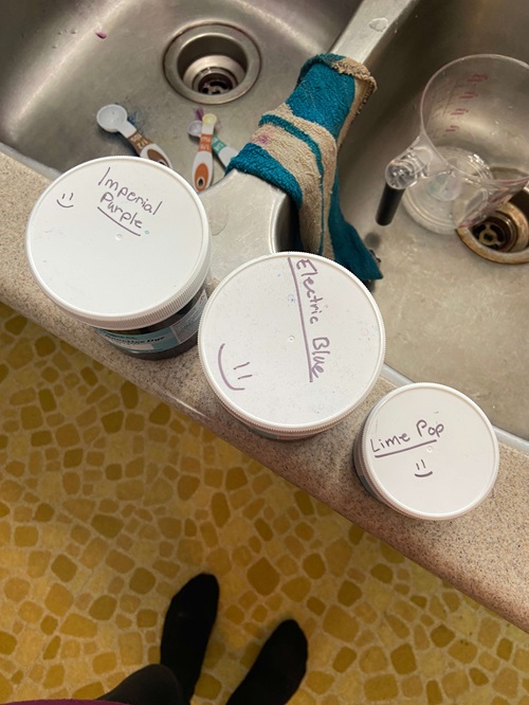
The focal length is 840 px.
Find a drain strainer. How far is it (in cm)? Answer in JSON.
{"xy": [212, 64], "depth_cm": 88.6}
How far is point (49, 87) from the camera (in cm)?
85.4
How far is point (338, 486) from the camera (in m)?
0.584
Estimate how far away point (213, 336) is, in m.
0.526
